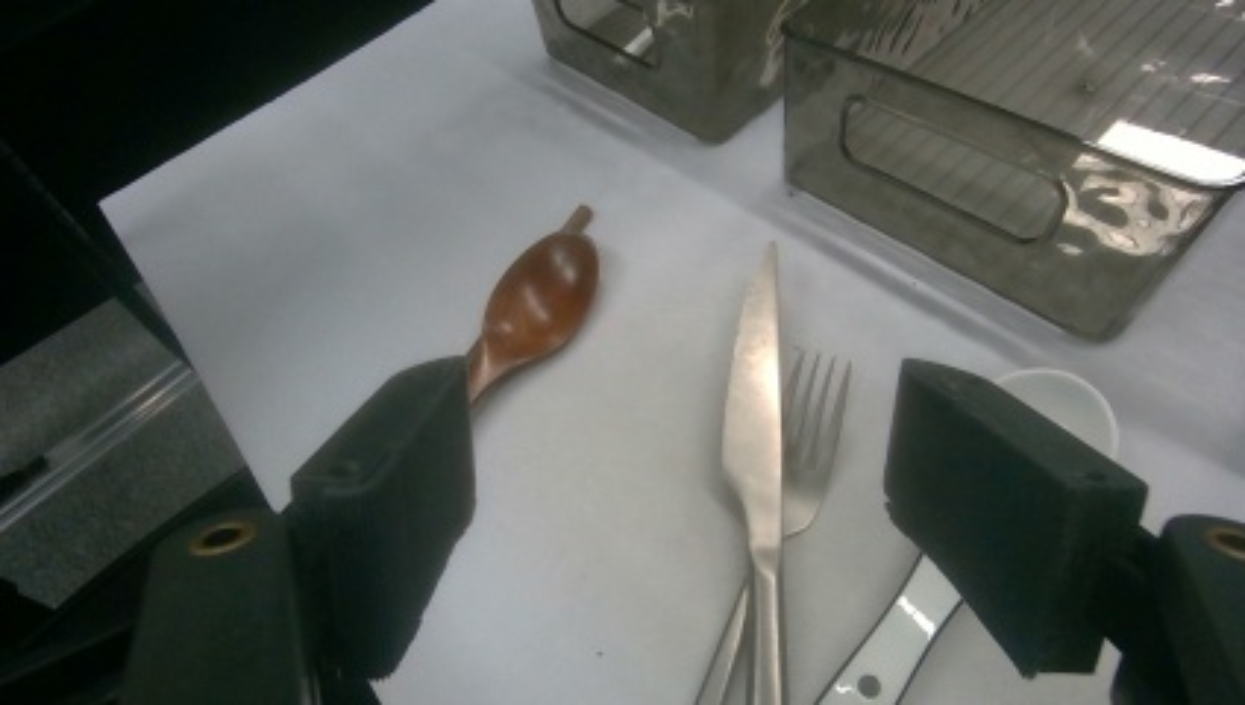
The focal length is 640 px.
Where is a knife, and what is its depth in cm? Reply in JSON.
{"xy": [753, 392], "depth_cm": 22.8}
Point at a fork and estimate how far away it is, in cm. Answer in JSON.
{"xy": [811, 433], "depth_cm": 23.2}
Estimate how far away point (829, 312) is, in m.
0.259
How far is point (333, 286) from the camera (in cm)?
32.3
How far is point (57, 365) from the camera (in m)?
1.286
